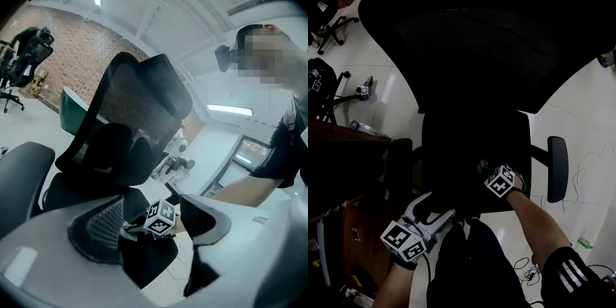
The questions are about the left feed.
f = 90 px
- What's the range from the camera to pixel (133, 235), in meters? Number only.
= 0.280
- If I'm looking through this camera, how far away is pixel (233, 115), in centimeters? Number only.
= 206.9
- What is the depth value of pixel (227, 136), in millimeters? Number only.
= 2288
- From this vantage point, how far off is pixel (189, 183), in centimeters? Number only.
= 256.3
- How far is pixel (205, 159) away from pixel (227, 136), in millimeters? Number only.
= 1012
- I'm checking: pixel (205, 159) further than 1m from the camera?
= yes
